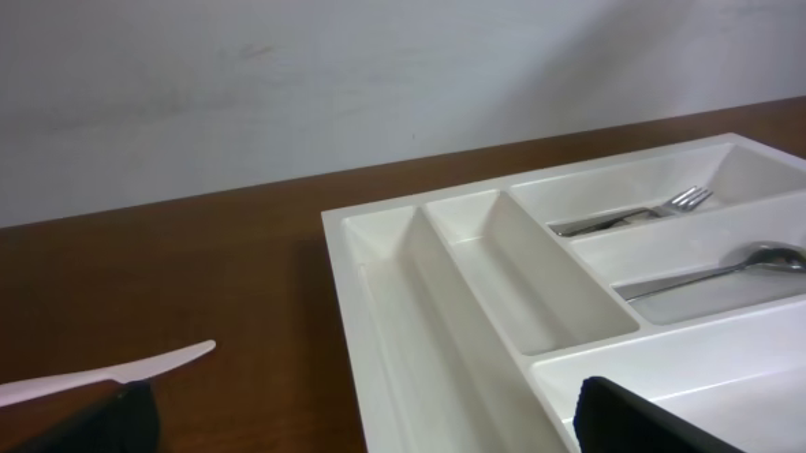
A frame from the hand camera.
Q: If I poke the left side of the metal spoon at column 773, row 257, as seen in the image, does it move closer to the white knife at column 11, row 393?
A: no
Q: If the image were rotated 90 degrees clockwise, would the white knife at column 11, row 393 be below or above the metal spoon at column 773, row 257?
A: above
